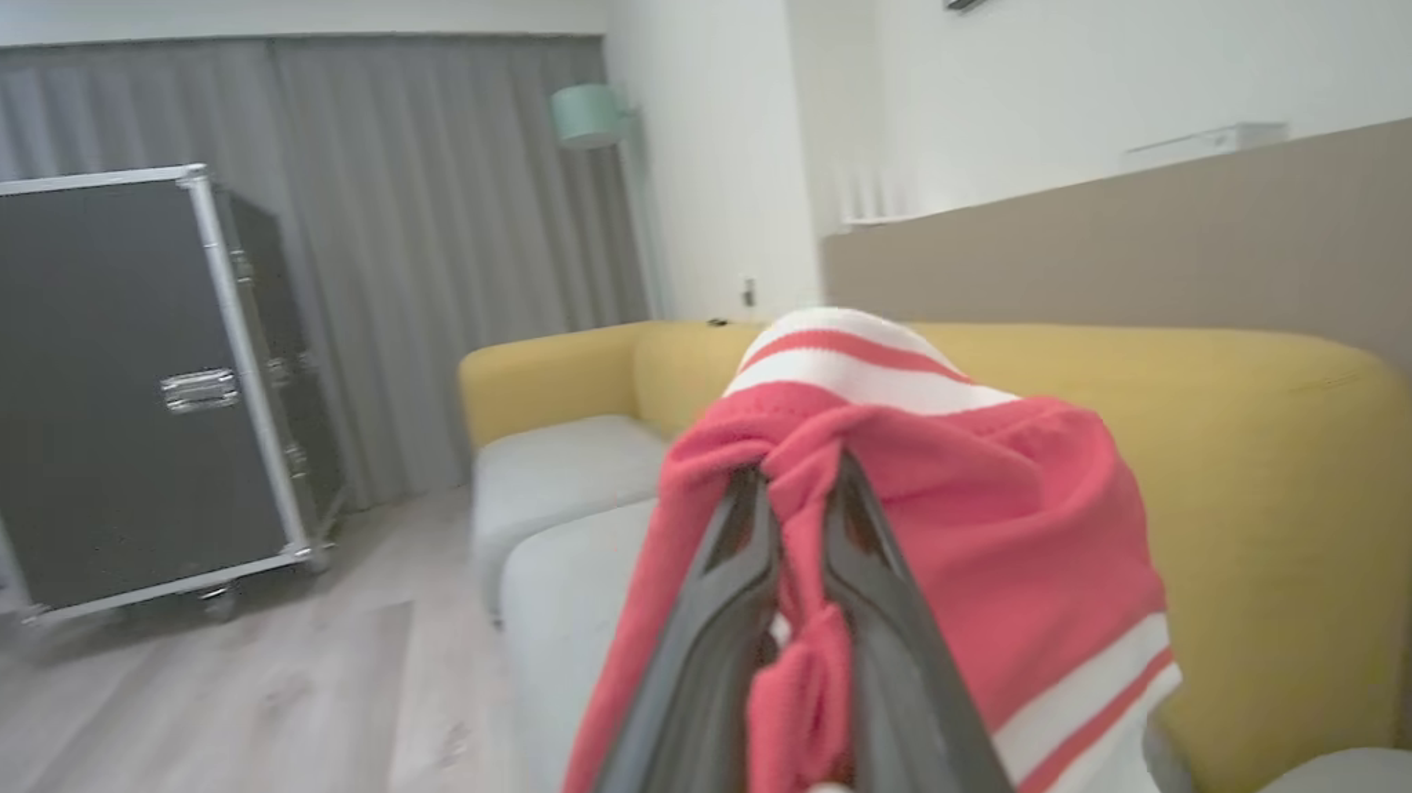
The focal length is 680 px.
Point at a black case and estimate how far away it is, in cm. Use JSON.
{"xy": [90, 386], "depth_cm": 175.3}
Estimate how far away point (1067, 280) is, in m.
1.132
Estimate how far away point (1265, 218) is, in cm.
83.3
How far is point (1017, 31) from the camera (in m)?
1.428
